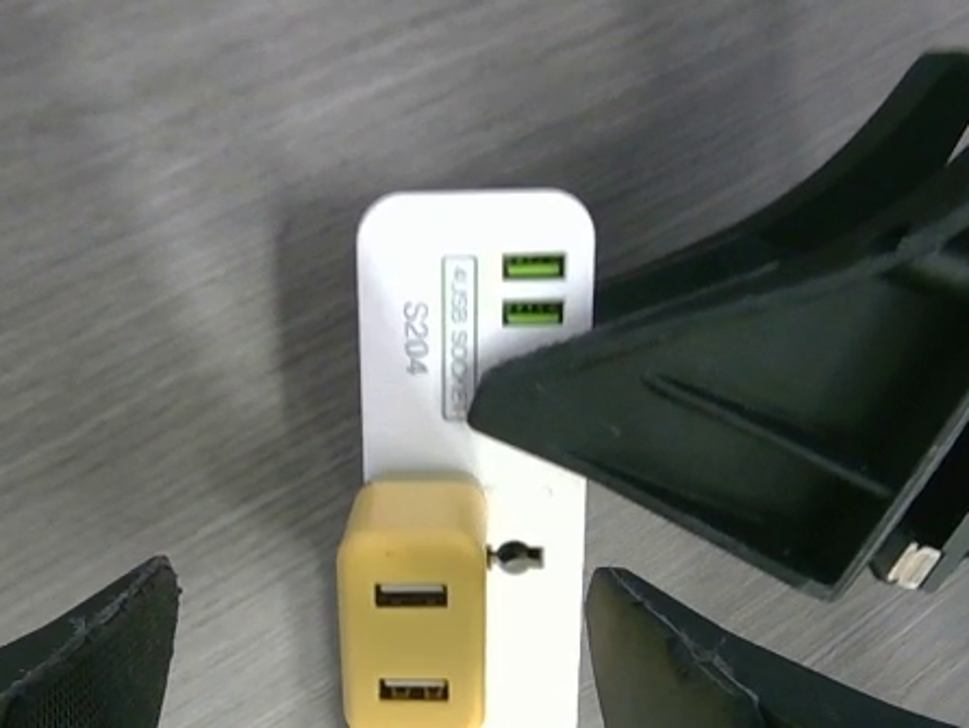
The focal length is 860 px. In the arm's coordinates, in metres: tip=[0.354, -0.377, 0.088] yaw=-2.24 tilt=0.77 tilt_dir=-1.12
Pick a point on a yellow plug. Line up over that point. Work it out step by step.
Yellow plug: at (411, 635)
Going straight down, the gripper lands at: (389, 580)
Gap right in the picture ≈ 0.003 m
Gap up in the picture ≈ -0.009 m
Picture right, in the arm's axes = (cos(yaw), sin(yaw)) = (cos(-2.24), sin(-2.24)) = (-0.620, -0.784)
Picture up, in the arm's axes = (-sin(yaw), cos(yaw)) = (0.784, -0.620)
Move = gap right × picture right + gap up × picture up = 0.003 × (-0.620, -0.784) + (-0.009) × (0.784, -0.620) = (-0.009, 0.003) m
New position = tip + move = (0.354, -0.377) + (-0.009, 0.003) = (0.345, -0.374) m
Distance to move = √((-0.009)² + 0.003²) = 0.009 m
Lined up already (within 0.02 m)? 0.009 < 0.02, so yes
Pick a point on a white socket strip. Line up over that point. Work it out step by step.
White socket strip: at (411, 320)
Going straight down, the gripper lands at: (389, 580)
Gap right in the picture ≈ 0.019 m
Gap up in the picture ≈ 0.044 m
Picture right, in the arm's axes = (cos(yaw), sin(yaw)) = (cos(-2.24), sin(-2.24)) = (-0.620, -0.784)
Picture up, in the arm's axes = (-sin(yaw), cos(yaw)) = (0.784, -0.620)
Move = gap right × picture right + gap up × picture up = 0.019 × (-0.620, -0.784) + 0.044 × (0.784, -0.620) = (0.023, -0.042) m
New position = tip + move = (0.354, -0.377) + (0.023, -0.042) = (0.377, -0.419) m
Distance to move = √(0.023² + (-0.042)²) = 0.048 m
Lined up already (within 0.02 m)? 0.048 ≥ 0.02, so no
